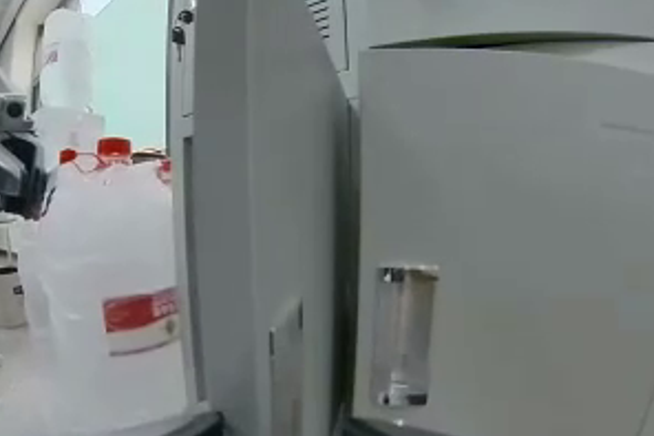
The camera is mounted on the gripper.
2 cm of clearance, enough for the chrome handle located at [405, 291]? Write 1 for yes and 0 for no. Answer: 0
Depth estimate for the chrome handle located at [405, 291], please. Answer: 0.219 m
